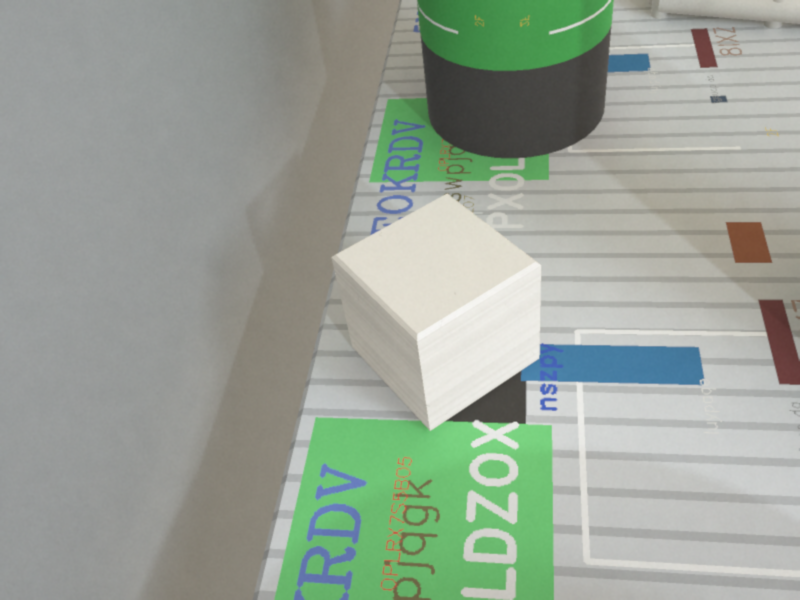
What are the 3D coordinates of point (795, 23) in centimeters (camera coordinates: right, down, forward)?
(17.9, -12.5, 37.0)

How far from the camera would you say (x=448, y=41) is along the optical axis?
304 mm

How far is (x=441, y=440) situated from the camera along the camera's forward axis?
0.24 meters

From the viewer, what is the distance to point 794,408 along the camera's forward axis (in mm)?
234

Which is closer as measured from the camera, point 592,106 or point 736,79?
point 592,106

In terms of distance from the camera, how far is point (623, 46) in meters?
0.38

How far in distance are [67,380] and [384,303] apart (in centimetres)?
8.4

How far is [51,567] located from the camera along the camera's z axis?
0.658 ft

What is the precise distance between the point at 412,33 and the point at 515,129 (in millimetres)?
118

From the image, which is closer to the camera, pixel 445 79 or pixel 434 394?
pixel 434 394

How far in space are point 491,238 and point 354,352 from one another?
6.3 centimetres

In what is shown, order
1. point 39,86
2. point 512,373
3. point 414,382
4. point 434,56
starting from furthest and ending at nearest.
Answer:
point 434,56
point 512,373
point 414,382
point 39,86

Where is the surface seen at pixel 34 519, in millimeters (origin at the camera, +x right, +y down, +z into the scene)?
(-87, 52, 194)

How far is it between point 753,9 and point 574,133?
0.12 metres

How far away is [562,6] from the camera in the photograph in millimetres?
285

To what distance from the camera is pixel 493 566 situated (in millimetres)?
212

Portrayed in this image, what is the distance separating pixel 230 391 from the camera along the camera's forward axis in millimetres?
319
